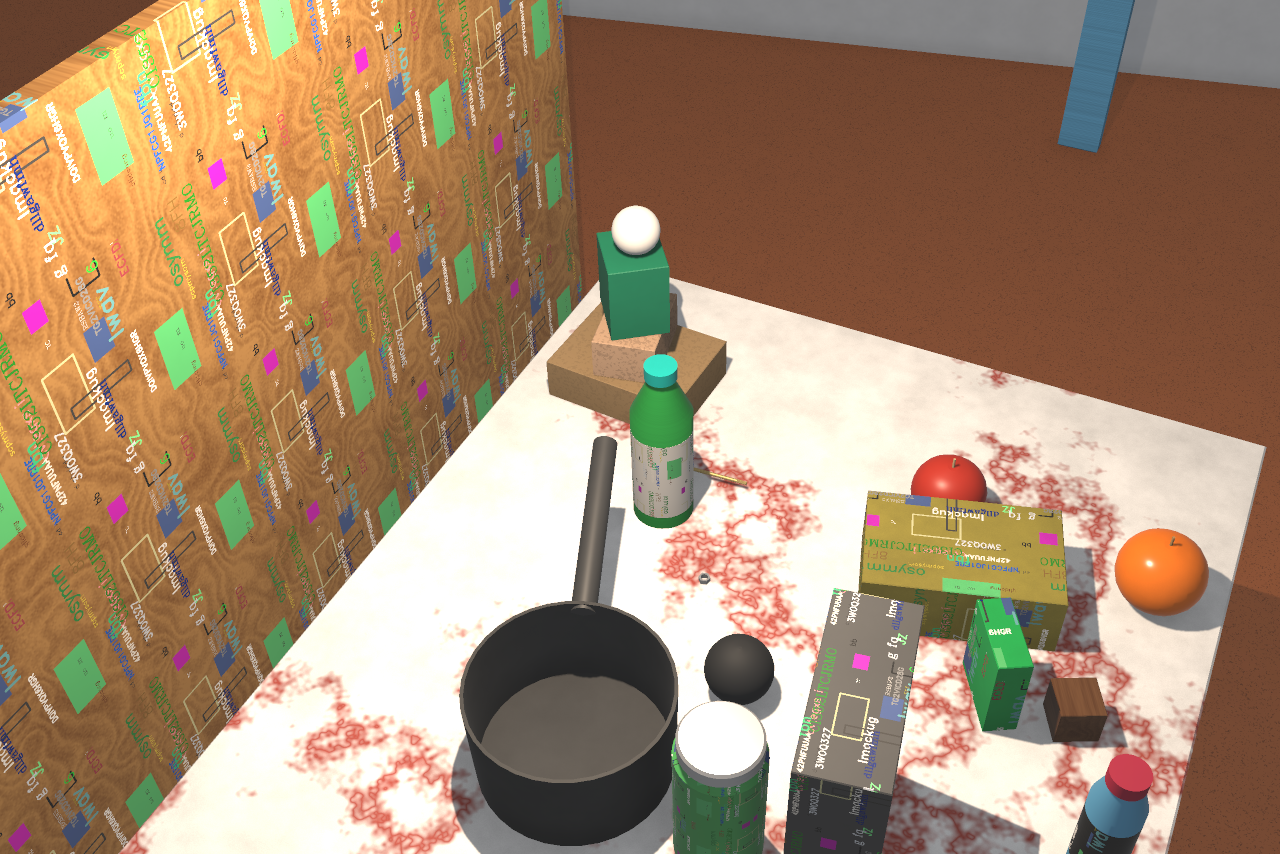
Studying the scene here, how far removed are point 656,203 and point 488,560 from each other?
1.93m

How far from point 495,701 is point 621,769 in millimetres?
176

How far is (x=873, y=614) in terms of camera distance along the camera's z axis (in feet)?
3.12

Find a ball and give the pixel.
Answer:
[635, 230]

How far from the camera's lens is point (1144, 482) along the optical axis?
52.22 inches

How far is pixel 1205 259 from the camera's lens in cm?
288.9

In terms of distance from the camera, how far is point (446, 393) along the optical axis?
1443mm

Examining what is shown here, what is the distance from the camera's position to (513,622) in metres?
1.11

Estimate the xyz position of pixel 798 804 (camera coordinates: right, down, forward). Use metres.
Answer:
(0.103, 0.245, 0.884)

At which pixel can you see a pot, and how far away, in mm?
(573, 704), 1153 mm

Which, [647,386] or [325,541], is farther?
[325,541]

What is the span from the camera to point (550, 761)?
3.652ft

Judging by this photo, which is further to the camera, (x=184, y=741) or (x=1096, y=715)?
(x=184, y=741)

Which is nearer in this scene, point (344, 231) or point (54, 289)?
point (54, 289)

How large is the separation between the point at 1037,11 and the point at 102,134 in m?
2.97

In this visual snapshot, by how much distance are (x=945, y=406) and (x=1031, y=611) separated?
1.032ft

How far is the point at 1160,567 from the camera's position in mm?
1164

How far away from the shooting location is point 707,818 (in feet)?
3.17

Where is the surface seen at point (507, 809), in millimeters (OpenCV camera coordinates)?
(-102, 296, 1053)
